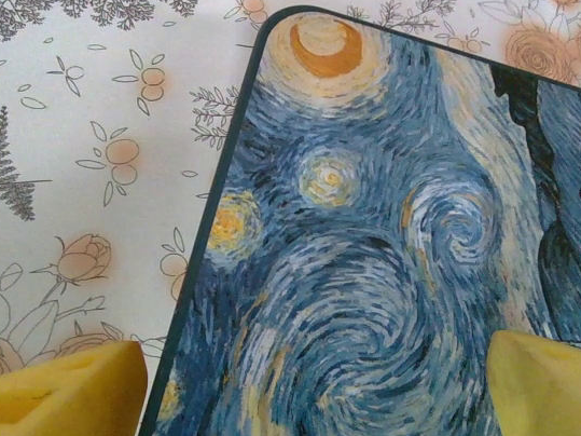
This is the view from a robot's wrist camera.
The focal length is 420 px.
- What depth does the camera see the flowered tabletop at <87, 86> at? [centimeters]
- around 17.7 cm
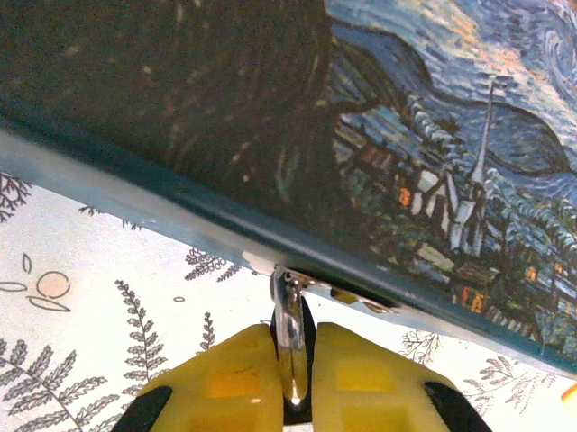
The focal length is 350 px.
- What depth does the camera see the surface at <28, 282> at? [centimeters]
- around 9.1 cm
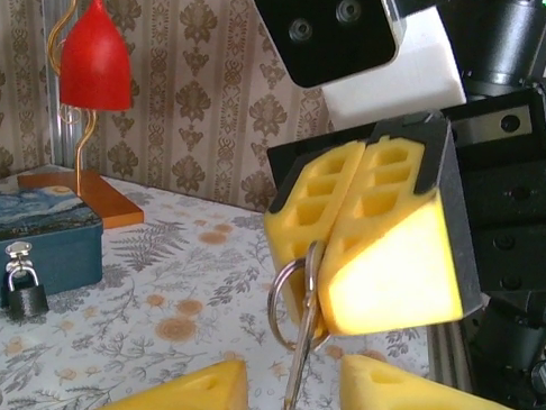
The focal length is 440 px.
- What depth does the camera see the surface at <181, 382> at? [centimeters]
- around 8.0 cm
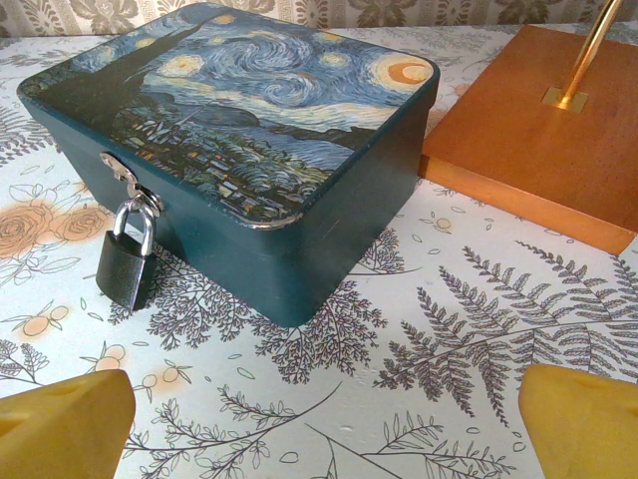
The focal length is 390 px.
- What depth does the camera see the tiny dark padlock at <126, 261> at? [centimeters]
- around 17.8 cm
